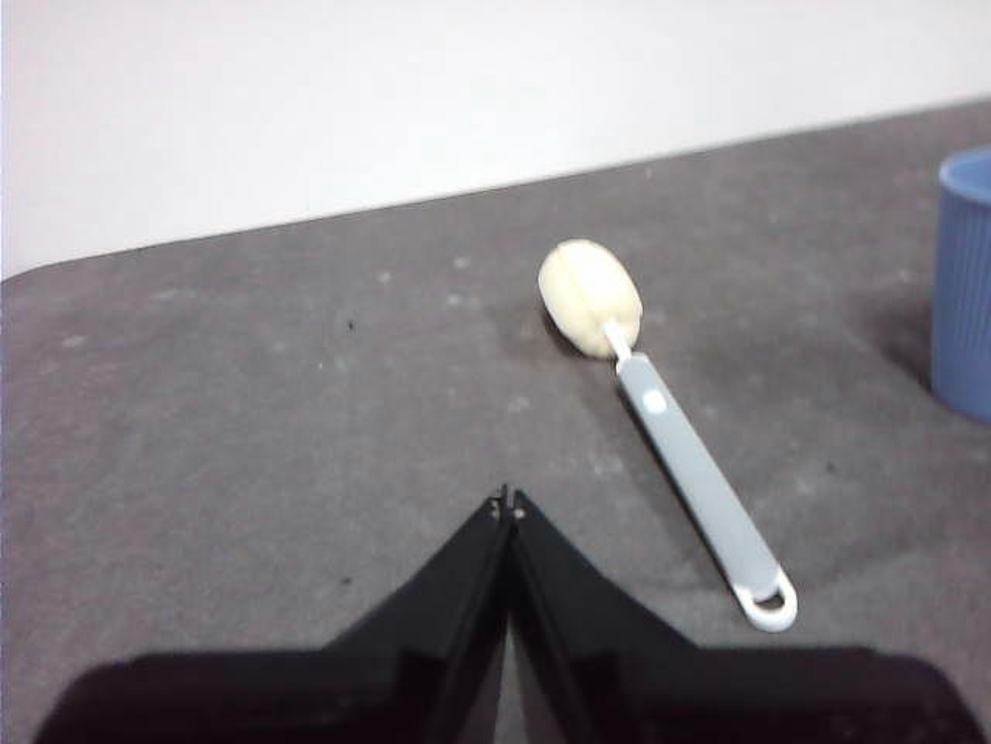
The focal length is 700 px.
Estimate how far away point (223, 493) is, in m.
0.356
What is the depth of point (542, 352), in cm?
44.4
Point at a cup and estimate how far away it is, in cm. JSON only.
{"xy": [962, 293], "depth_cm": 31.9}
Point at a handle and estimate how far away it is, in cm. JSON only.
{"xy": [751, 569], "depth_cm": 26.3}
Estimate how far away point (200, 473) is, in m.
0.373
